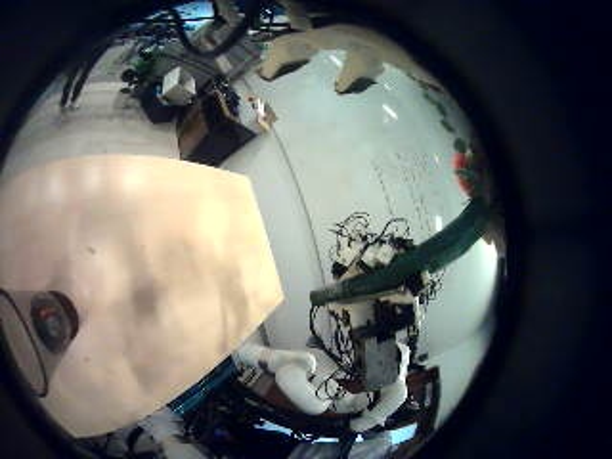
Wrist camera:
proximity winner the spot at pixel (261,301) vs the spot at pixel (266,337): The spot at pixel (261,301).
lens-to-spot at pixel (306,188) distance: 1022 millimetres.
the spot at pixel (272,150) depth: 1098 millimetres.
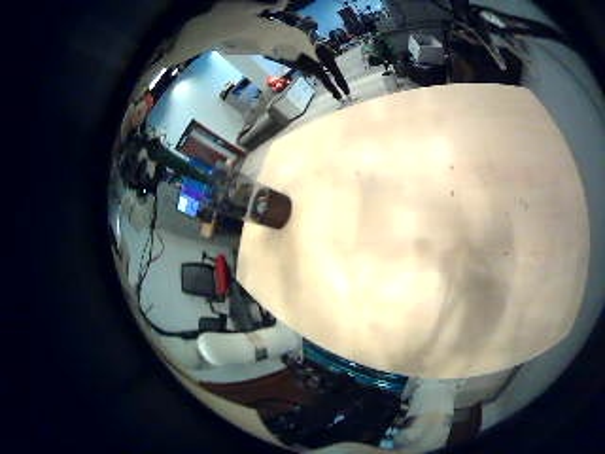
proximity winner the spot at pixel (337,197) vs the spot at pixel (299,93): The spot at pixel (337,197).
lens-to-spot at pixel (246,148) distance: 2976 millimetres.
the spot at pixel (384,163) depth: 328 millimetres.
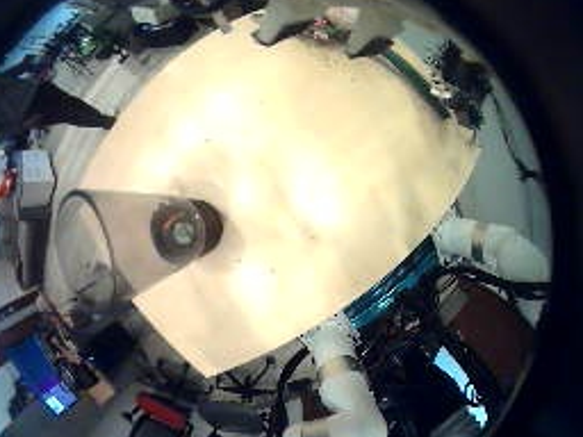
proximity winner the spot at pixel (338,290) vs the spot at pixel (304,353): The spot at pixel (338,290).
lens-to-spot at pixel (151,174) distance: 305 millimetres.
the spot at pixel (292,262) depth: 340 millimetres.
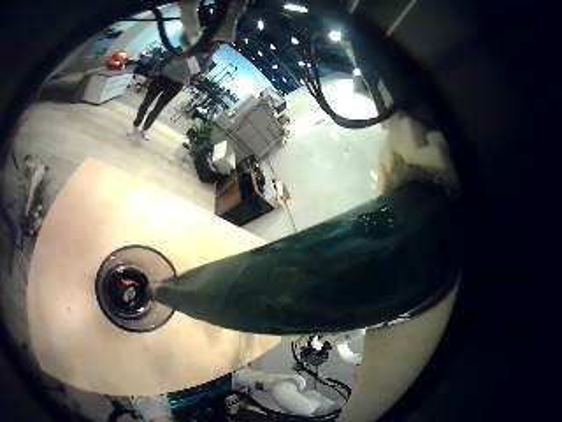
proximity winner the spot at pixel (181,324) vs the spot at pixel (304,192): The spot at pixel (181,324).
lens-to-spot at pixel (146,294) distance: 230 millimetres.
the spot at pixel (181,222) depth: 527 millimetres.
